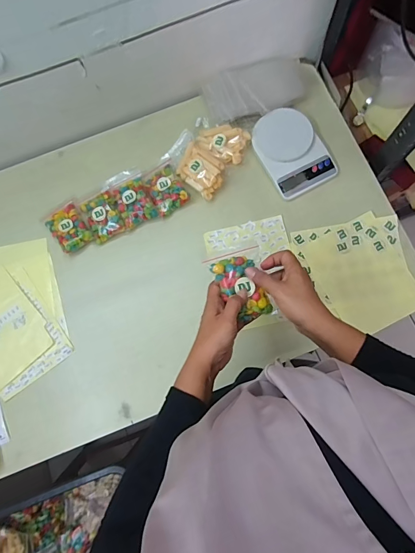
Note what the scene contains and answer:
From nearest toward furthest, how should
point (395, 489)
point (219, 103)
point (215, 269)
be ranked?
point (395, 489) < point (215, 269) < point (219, 103)

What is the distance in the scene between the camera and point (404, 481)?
0.683 feet

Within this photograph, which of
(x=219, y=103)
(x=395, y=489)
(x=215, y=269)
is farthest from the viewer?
(x=219, y=103)

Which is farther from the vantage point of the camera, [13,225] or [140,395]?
[13,225]

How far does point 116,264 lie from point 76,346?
18.1 centimetres

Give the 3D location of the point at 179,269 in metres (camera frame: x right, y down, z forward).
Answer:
(-0.058, -0.015, 0.735)

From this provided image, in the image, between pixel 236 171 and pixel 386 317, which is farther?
pixel 236 171

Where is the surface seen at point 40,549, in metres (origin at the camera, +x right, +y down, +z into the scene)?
(-0.366, 0.599, 0.772)

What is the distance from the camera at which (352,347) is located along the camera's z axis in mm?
435

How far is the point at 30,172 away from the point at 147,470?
659 mm

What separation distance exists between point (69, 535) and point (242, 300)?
734 mm

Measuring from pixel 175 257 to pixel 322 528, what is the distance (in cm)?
57.3

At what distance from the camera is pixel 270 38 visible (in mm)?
750

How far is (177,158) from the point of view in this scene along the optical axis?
744mm

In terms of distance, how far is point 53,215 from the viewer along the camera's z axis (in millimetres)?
730

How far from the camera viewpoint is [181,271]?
735 millimetres

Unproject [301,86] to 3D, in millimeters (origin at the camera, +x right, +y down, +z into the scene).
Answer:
(198, -403, 746)

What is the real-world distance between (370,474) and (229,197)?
0.58 meters

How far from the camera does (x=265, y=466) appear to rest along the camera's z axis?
254 millimetres

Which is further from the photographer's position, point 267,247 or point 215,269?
point 267,247

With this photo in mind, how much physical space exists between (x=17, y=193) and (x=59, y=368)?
0.39m

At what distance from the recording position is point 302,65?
78.3 cm

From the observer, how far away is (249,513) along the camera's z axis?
0.726 feet
